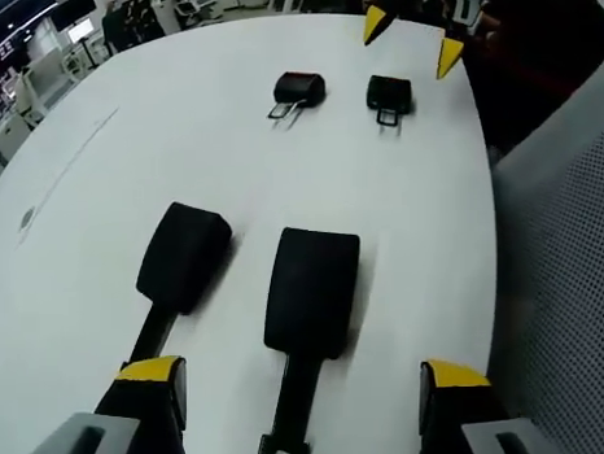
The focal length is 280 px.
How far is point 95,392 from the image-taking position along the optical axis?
0.150m

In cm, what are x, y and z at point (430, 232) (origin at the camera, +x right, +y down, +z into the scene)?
(9.9, 0.4, 19.6)

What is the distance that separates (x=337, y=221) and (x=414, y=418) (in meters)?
0.153

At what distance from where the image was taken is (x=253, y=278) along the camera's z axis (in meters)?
0.193

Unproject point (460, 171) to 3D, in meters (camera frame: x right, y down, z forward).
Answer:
(0.147, -0.051, 0.222)

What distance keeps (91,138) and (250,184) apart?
34.6 centimetres

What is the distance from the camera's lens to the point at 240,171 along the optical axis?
24.8cm

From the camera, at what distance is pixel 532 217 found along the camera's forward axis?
164mm

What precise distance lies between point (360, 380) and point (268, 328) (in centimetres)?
6.7

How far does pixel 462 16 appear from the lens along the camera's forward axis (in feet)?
0.583

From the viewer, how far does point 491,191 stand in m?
0.208

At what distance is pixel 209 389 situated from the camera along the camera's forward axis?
0.154 m

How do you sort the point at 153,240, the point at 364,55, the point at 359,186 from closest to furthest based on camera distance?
the point at 153,240
the point at 359,186
the point at 364,55

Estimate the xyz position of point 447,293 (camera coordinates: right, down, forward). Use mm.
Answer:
(102, 47, 170)

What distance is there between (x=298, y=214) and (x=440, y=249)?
11.3cm

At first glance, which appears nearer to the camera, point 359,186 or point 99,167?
point 359,186

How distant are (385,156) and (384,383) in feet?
0.618

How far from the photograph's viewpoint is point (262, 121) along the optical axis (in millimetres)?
286

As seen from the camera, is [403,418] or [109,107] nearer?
[403,418]

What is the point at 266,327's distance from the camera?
0.152 m

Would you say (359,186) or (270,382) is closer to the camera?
(270,382)

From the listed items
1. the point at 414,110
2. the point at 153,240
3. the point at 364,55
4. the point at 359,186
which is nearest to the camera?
the point at 153,240

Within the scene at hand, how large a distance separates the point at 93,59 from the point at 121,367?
331.5 cm
